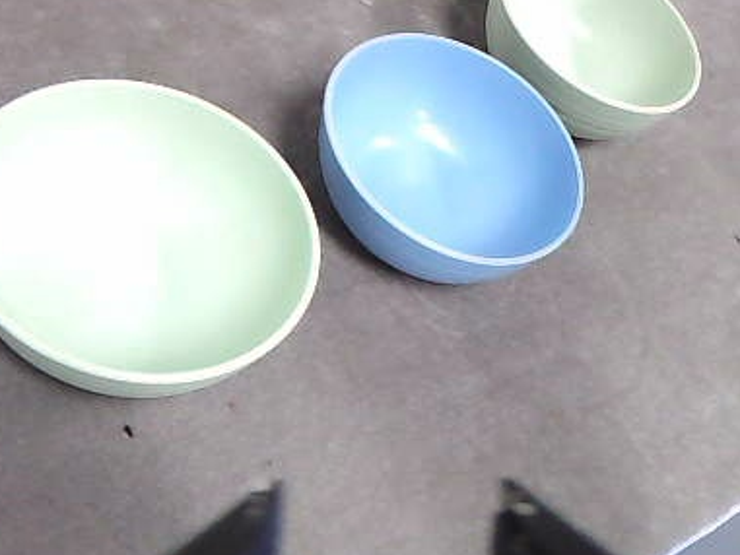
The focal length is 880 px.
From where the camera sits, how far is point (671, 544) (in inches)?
16.40

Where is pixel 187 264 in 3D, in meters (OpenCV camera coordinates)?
(-0.080, -0.005, 0.391)

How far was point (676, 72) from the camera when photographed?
546mm

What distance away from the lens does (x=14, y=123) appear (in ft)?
1.133

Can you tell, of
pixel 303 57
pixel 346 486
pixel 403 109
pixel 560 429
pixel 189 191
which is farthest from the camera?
pixel 303 57

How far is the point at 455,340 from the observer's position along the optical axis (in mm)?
437

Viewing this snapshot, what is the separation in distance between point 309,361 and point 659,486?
187 millimetres

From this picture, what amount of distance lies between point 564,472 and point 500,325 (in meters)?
0.082

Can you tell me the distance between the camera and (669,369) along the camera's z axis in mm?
477

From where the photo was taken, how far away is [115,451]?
346mm

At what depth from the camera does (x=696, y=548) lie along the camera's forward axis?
1.431 ft

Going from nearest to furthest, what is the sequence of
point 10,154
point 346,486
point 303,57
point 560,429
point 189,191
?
point 10,154 < point 346,486 < point 189,191 < point 560,429 < point 303,57

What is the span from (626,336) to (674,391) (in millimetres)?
39

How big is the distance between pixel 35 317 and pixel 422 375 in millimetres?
173

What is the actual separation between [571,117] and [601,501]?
0.735 ft

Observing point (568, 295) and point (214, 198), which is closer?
point (214, 198)

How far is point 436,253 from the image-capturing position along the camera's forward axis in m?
0.384

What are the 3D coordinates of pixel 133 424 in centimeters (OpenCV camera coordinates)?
(-9.6, 5.9, 35.5)

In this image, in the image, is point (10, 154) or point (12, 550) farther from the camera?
point (10, 154)

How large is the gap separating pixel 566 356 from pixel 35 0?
1.057 ft

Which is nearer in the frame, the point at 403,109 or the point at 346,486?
the point at 346,486

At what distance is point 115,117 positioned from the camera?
37.8 cm

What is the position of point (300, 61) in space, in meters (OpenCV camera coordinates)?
(-0.039, -0.121, 0.503)
